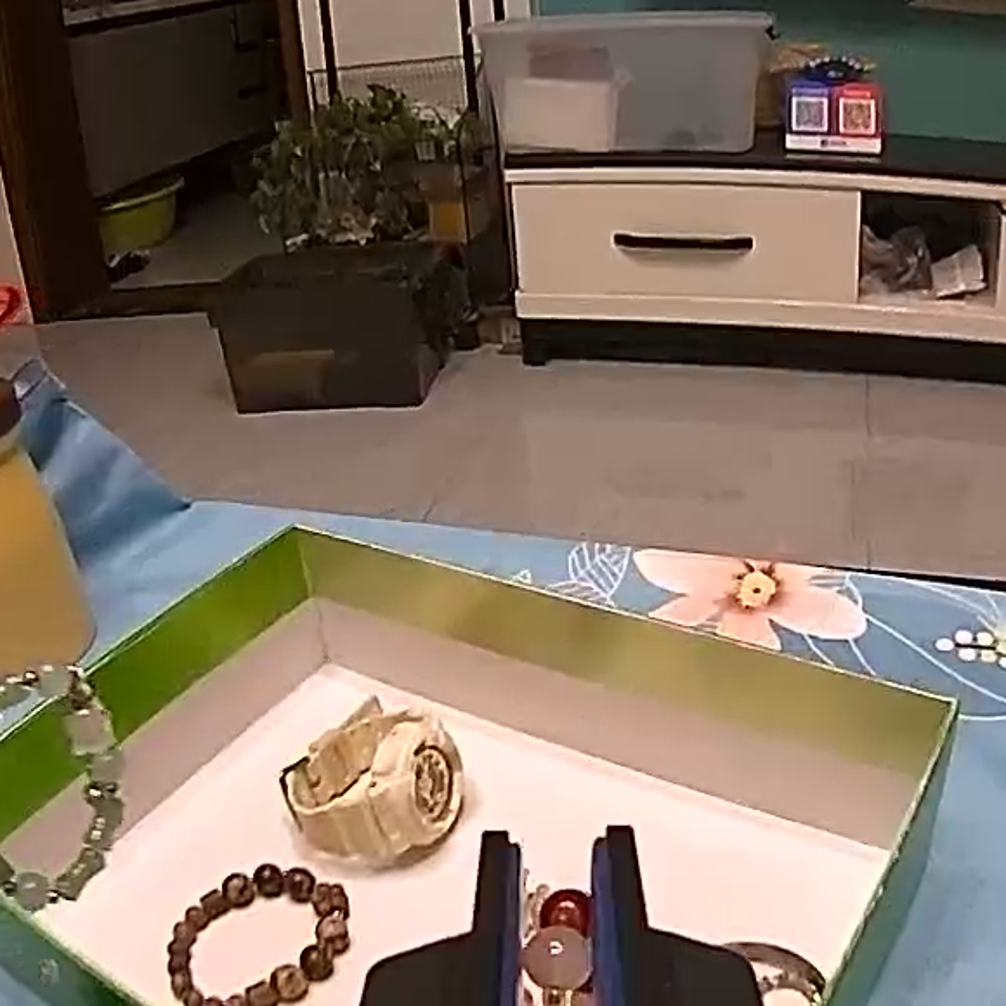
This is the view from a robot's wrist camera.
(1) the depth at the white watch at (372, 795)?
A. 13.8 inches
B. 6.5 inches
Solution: A. 13.8 inches
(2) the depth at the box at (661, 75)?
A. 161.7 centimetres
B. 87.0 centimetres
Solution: A. 161.7 centimetres
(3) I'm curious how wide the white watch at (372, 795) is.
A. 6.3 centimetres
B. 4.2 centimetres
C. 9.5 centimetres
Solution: A. 6.3 centimetres
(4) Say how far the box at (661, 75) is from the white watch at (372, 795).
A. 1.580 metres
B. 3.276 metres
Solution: A. 1.580 metres
